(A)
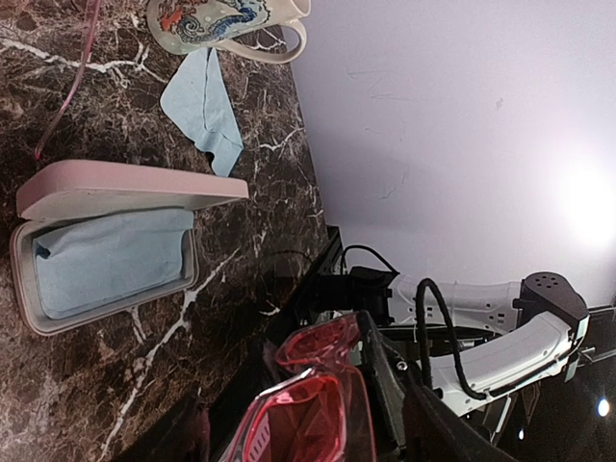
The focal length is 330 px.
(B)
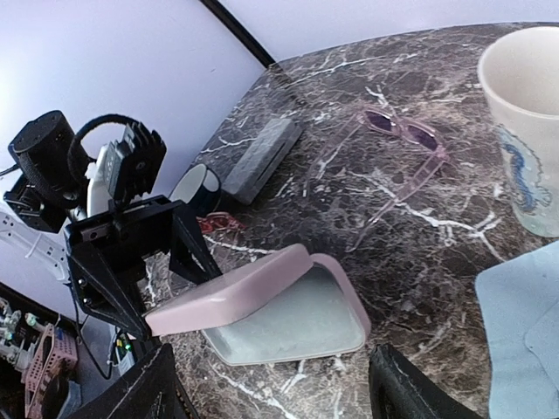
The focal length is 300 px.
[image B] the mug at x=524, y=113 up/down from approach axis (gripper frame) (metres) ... 0.085 up
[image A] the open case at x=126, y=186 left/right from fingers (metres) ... 0.087 left
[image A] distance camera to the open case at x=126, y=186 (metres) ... 0.144
